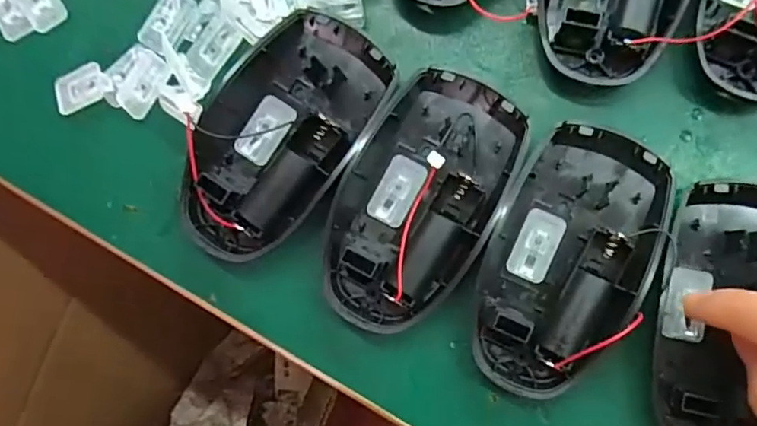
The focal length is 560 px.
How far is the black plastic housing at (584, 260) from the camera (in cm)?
21.8
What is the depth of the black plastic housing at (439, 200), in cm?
22.1
